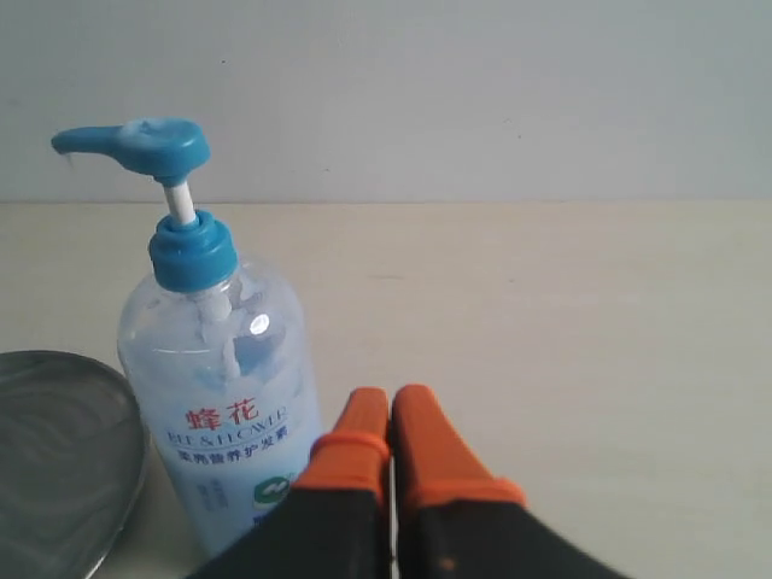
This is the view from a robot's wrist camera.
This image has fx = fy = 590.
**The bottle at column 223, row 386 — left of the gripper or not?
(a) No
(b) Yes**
(b) Yes

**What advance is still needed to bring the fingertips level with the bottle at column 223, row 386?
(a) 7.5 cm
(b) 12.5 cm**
(b) 12.5 cm

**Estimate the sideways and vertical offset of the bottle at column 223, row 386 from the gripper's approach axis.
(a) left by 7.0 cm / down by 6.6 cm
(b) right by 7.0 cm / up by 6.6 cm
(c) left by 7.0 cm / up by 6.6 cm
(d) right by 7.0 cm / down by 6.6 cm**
(a) left by 7.0 cm / down by 6.6 cm

